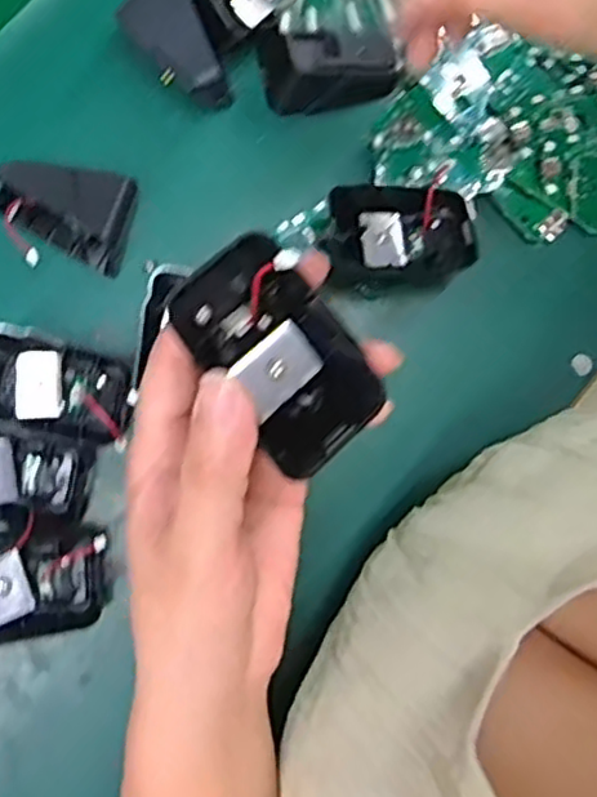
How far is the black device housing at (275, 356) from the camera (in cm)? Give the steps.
Opposite edges: (202, 264), (345, 446)
Physical size ≈ 7.2 cm
Size in pixels = √((345 - 202)² + (446 - 264)²) = 231 px
Focal length ≈ 790 px
Depth = focal length × physical size / size in pixels = 790 × 7.2 / 231 = 24.6 cm
